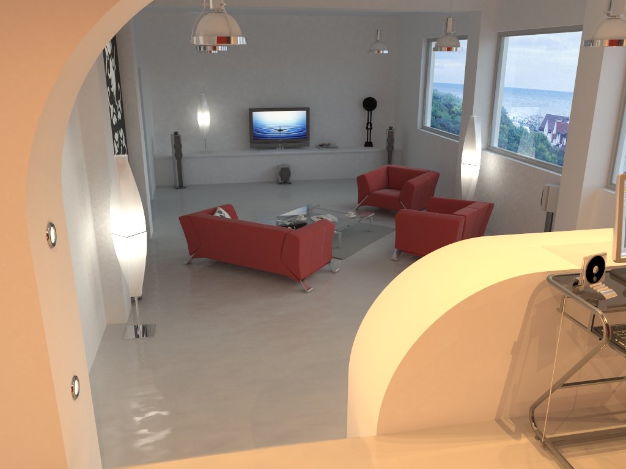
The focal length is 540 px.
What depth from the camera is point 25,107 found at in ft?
5.79

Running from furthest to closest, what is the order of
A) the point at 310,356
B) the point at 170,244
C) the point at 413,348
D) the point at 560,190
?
the point at 170,244, the point at 560,190, the point at 310,356, the point at 413,348

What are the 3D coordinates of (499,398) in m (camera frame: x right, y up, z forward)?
(0.86, -0.76, 2.51)

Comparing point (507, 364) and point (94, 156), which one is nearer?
point (507, 364)

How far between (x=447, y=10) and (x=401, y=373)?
720 centimetres

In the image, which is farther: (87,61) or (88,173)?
(88,173)

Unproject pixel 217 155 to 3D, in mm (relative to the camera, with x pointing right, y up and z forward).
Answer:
(-2059, 1704, 11667)

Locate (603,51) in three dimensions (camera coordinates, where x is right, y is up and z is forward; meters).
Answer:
(3.07, 1.94, 5.74)

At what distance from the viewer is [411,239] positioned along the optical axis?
23.8 ft

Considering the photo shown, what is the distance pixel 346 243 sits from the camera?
8.03 meters

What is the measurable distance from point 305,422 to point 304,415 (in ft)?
0.27

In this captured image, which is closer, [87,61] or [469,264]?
[87,61]

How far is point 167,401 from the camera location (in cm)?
434

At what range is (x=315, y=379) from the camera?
15.2 feet

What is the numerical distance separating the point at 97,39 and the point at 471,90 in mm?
7611

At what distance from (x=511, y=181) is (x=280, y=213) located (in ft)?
12.8

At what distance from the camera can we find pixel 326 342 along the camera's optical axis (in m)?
5.24

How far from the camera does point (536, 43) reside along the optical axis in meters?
7.42

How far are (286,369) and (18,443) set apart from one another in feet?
9.35

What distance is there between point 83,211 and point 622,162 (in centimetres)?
563

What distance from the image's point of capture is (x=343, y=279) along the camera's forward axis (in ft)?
22.1

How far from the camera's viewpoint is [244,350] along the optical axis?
5.09m

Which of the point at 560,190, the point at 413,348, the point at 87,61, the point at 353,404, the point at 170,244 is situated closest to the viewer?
the point at 87,61
